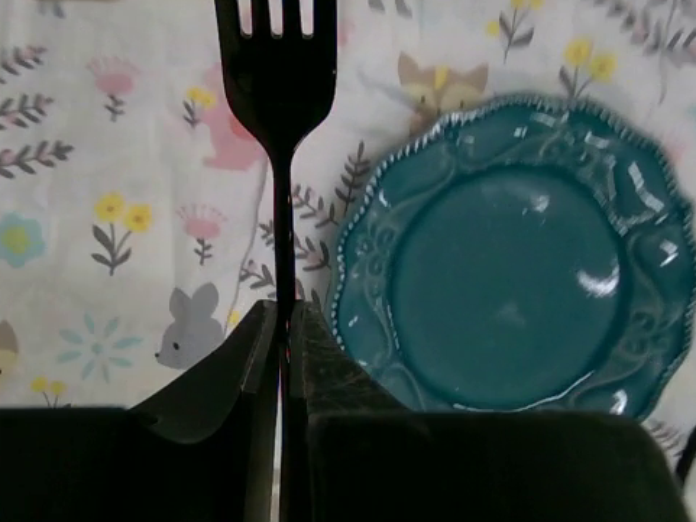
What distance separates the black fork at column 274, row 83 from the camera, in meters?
About 0.117 m.
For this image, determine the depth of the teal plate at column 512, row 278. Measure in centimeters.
About 31.1 cm.
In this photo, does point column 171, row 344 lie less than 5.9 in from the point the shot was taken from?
No.
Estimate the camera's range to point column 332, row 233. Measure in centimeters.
About 29.1 cm.
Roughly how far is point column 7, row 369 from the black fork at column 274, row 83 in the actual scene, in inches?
About 9.4 in.
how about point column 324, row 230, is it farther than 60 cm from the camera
No.
